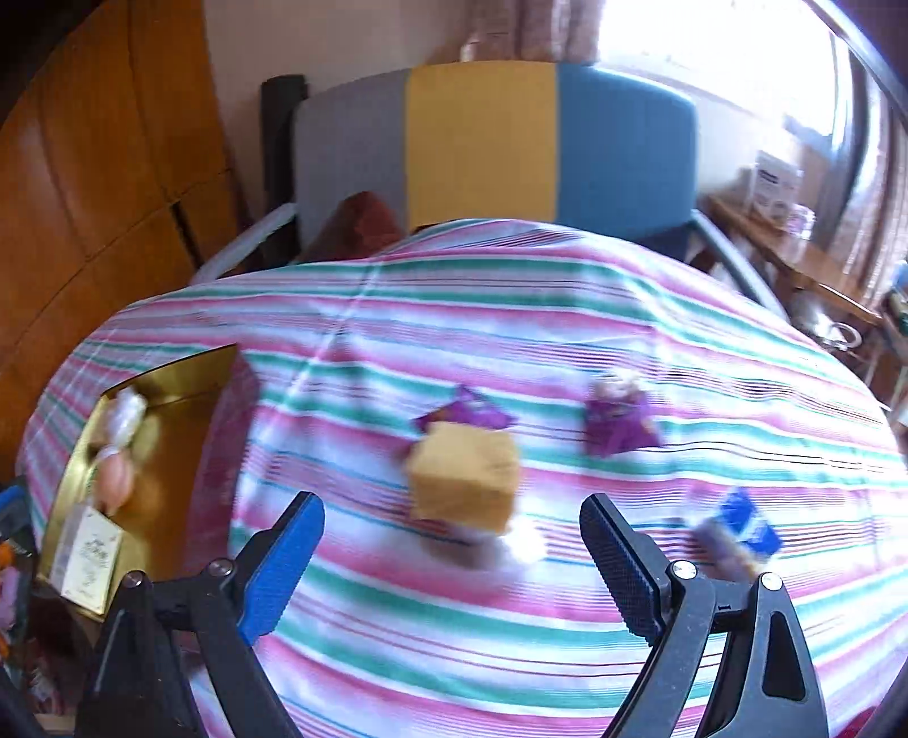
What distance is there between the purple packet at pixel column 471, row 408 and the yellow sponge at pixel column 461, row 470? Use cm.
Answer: Around 8.1 centimeters.
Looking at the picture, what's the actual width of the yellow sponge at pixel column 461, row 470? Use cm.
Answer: Approximately 6.0 centimeters.
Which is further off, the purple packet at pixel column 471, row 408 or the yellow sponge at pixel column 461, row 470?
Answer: The purple packet is the farther one.
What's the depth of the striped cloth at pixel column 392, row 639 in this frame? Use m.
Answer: Maybe 0.176 meters.
